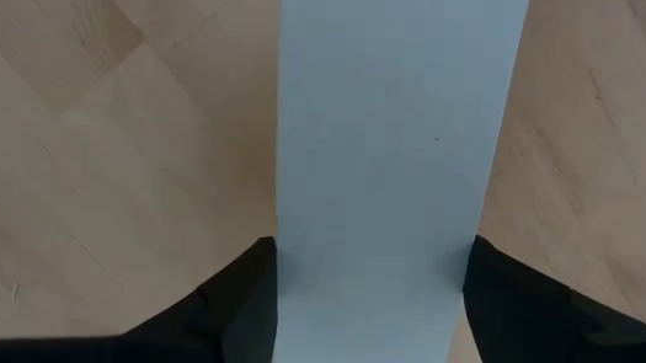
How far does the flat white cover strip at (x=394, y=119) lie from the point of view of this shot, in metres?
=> 0.087 m
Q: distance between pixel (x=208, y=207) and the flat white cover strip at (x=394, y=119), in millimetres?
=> 93 mm
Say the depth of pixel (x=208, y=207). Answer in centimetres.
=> 15.5 cm
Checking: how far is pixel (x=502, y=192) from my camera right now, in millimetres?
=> 148 mm
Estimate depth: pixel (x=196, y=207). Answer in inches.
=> 6.1 in
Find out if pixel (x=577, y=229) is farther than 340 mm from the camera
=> no
